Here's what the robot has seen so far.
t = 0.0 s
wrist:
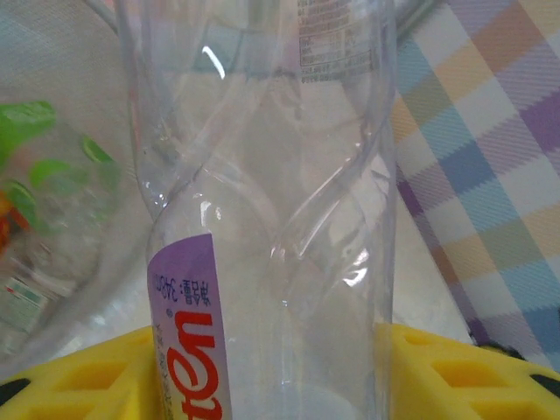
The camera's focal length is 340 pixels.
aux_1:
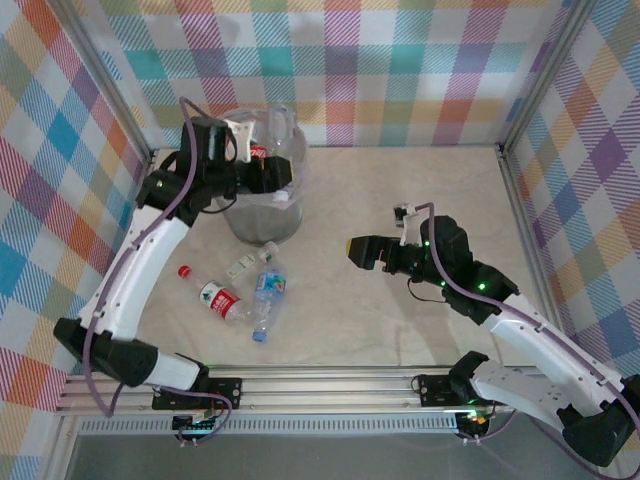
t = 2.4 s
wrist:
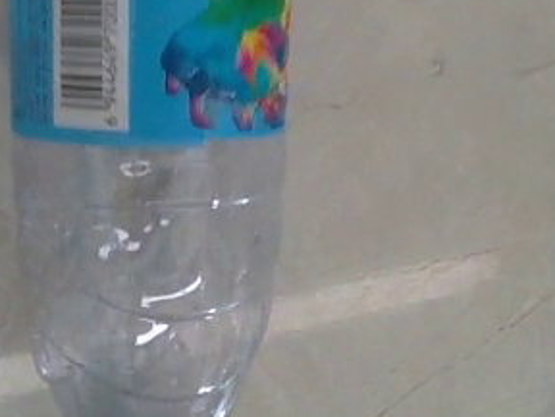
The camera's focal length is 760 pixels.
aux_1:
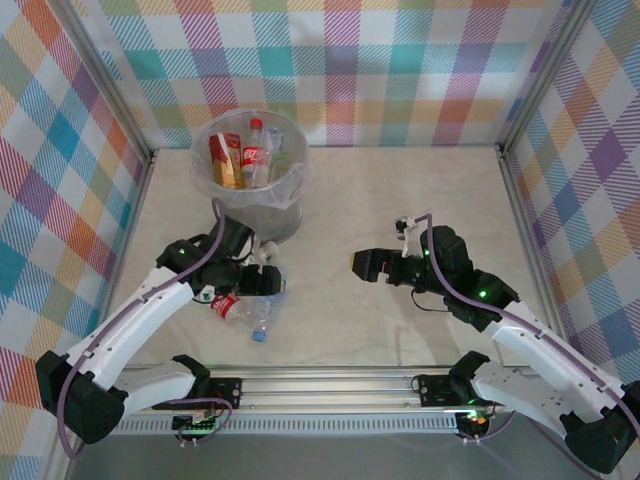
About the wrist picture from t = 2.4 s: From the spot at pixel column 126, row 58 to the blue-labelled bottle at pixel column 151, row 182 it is 1 inch.
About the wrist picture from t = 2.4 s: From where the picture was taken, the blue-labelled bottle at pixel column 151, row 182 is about 7 inches away.
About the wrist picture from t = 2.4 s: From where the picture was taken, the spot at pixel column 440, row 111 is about 10 inches away.
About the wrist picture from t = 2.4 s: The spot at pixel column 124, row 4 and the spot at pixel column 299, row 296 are 5 inches apart.
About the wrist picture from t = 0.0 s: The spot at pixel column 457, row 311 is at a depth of 28 inches.
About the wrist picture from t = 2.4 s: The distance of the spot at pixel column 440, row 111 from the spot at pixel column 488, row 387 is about 4 inches.
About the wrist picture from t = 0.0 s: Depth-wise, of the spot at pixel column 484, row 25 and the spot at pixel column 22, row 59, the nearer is the spot at pixel column 22, row 59.
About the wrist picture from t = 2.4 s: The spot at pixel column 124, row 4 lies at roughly 6 inches from the camera.
